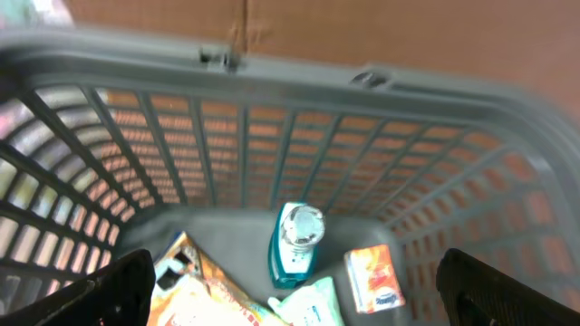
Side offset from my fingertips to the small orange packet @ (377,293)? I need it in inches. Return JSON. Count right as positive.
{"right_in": 4.1}
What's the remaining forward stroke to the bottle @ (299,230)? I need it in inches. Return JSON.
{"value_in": 6.0}
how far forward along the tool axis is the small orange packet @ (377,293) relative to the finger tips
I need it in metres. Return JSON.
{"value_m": 0.178}
